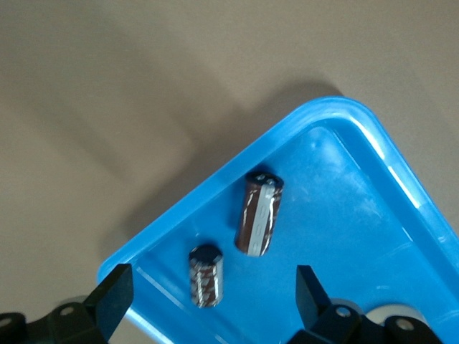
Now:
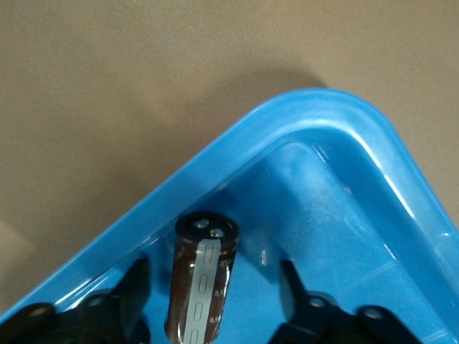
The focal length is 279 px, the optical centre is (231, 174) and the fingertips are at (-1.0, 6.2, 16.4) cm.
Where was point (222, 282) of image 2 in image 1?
[273, 212]
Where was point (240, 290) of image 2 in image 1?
[281, 225]
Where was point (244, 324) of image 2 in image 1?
[283, 249]
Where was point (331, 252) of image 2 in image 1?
[342, 199]
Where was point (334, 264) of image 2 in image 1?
[343, 207]
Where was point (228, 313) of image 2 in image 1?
[273, 239]
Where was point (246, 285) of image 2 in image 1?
[285, 221]
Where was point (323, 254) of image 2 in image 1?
[336, 200]
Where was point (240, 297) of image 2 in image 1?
[280, 229]
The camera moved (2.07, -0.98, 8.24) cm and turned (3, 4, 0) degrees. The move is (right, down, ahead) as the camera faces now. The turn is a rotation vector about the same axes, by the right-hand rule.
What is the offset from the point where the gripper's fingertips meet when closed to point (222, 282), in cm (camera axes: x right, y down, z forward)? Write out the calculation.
Same point in image 1: (273, 212)
Lens distortion: small
Corrected for the turn = (273, 212) rotated by (-3, -4, 0) degrees = (254, 227)
Disparity in y = 227 − 282 = -55 px
Pixels from centre = 227 − 174 = 53 px
Depth = (focal length × move down − pixels from centre × move ahead) / disparity = (279 × (-0.98) − 53 × 8.24) / (-55) = (-273.42 − 436.72) / (-55) = -710.14 / (-55) = 12.9 cm
Right of the camera = (x − centre x) × depth / focal length = (222 − 231) × 12.9 / 279 = -0.4 cm
Down from the camera = (y − centre y) × depth / focal length = (282 − 174) × 12.9 / 279 = 5.0 cm
Offset = (right, down, depth) − fingertips = (-0.4, 5.0, 12.9) − (-1.0, 6.2, 16.4) = (0.6, -1.2, -3.5) cm
Would the fingertips close on that exact spot? maybe
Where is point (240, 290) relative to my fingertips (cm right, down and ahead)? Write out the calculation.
Same point in image 1: (281, 225)
Lens distortion: small
Corrected for the turn = (281, 225) rotated by (-3, -4, 0) degrees = (262, 240)
Disparity in y = 240 − 290 = -50 px
Pixels from centre = 240 − 174 = 66 px
Depth = (focal length × move down − pixels from centre × move ahead) / disparity = (279 × (-0.98) − 66 × 8.24) / (-50) = (-273.42 − 543.84) / (-50) = -817.26 / (-50) = 16.3 cm
Right of the camera = (x − centre x) × depth / focal length = (240 − 231) × 16.3 / 279 = 0.5 cm
Down from the camera = (y − centre y) × depth / focal length = (290 − 174) × 16.3 / 279 = 6.8 cm
Offset = (right, down, depth) − fingertips = (0.5, 6.8, 16.3) − (-1.0, 6.2, 16.4) = (1.5, 0.6, -0.1) cm
Would the fingertips close on that exact spot? yes
